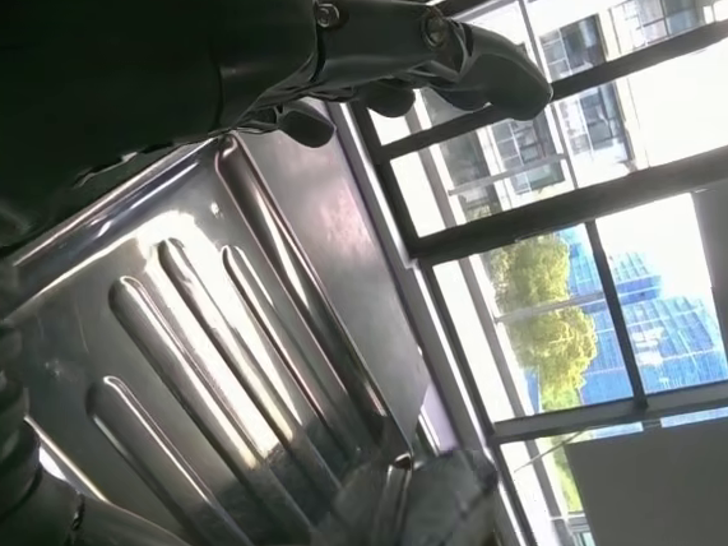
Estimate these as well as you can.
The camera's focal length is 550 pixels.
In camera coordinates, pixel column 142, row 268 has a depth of 27.1cm.
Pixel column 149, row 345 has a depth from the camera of 26.4cm.
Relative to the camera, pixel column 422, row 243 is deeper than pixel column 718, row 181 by 46.8cm.
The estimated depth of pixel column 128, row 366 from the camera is 24.8cm.
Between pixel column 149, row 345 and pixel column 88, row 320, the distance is 3.6cm.
